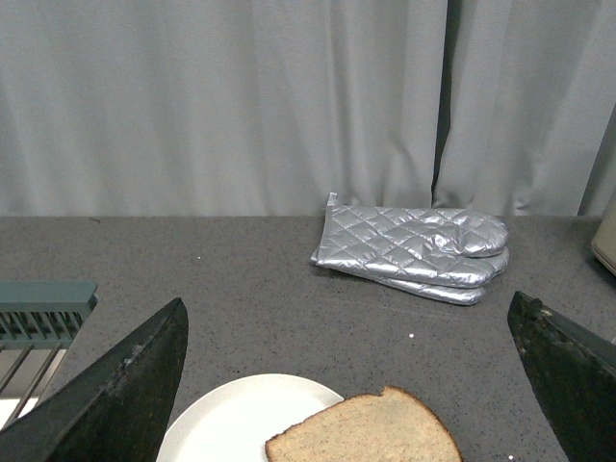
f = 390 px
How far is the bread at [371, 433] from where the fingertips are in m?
0.254
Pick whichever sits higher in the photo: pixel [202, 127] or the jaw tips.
pixel [202, 127]
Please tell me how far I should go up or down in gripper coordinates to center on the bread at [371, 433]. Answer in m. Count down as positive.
0.226
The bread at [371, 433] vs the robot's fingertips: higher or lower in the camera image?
lower
